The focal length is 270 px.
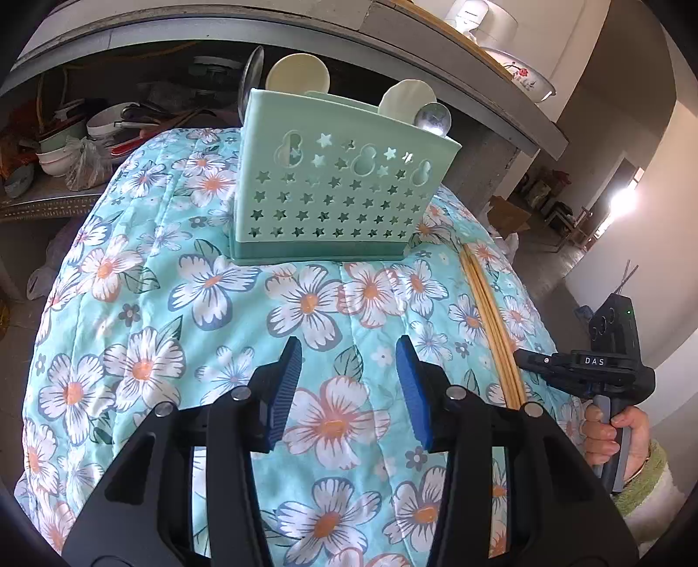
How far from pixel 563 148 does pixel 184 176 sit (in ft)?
2.715

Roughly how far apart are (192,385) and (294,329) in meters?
0.085

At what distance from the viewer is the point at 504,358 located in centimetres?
24.1

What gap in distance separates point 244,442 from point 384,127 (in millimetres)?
201

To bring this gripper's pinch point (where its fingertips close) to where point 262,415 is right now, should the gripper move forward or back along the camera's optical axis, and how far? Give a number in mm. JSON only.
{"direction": "back", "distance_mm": 61}

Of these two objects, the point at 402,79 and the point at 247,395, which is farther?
the point at 402,79

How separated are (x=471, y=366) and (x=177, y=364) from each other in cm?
24.1

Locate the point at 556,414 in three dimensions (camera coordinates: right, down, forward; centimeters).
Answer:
(23.8, 15.9, 21.0)

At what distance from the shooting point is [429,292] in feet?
0.871

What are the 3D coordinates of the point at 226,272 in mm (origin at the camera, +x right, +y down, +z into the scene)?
(-99, -4, 199)

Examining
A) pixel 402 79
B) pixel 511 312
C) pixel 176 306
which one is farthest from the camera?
pixel 402 79

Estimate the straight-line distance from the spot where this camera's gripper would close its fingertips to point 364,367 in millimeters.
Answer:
70

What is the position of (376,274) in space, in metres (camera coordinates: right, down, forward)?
(0.024, -0.003, 0.258)

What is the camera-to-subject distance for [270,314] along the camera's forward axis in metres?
0.193

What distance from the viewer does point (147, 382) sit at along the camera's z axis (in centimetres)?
12.3

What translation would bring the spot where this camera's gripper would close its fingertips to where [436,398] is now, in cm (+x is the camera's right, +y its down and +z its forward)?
(2.7, 0.4, -5.5)

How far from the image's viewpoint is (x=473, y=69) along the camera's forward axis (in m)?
0.310

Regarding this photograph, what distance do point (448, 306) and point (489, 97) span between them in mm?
398

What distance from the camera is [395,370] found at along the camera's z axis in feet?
0.651

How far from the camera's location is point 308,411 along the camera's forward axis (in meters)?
0.156

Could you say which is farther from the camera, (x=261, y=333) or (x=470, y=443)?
(x=261, y=333)

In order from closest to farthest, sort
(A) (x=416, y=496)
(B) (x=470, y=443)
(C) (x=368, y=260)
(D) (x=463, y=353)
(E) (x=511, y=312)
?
(B) (x=470, y=443)
(A) (x=416, y=496)
(D) (x=463, y=353)
(C) (x=368, y=260)
(E) (x=511, y=312)

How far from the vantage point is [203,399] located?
0.135 m

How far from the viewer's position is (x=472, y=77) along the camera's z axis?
0.322 m

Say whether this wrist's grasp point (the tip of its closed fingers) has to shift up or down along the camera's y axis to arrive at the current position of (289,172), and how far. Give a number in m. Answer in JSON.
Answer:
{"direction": "up", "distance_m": 0.109}

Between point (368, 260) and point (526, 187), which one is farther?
point (526, 187)

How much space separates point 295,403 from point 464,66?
499mm
